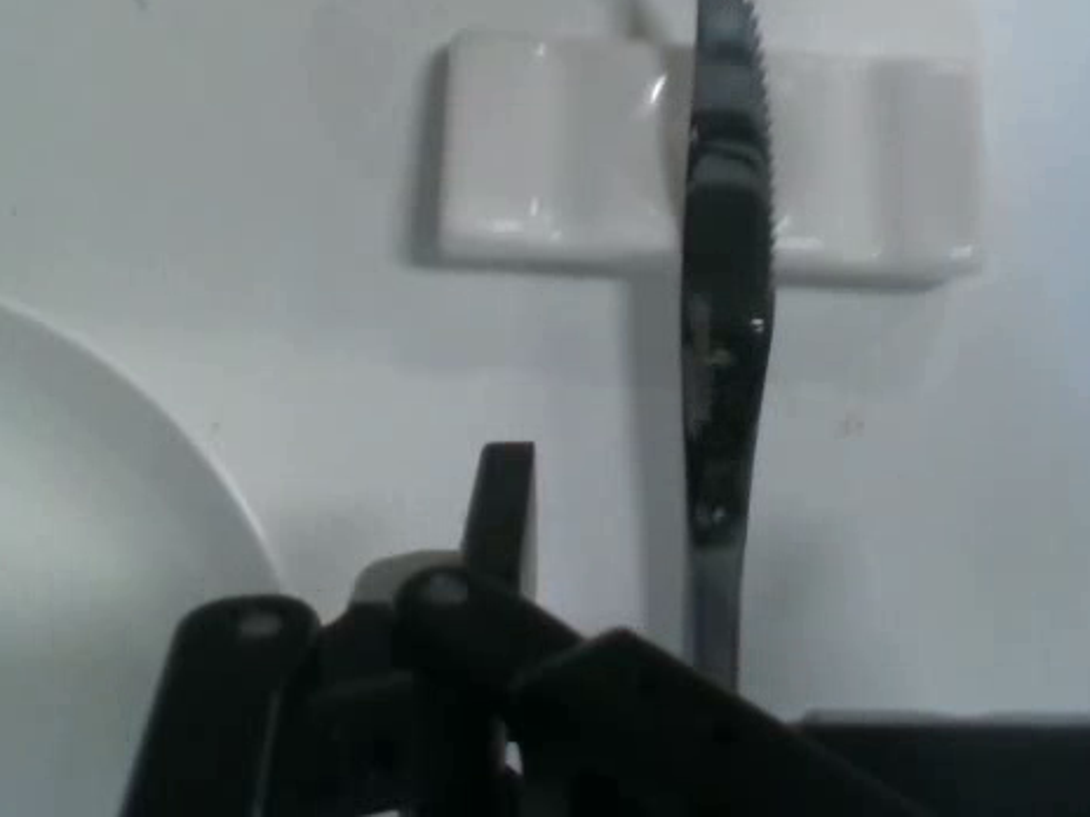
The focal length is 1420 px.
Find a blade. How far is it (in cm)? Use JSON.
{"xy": [731, 158], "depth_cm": 25.7}
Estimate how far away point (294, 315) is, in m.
0.262
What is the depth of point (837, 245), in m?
0.262
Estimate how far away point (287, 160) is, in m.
0.265
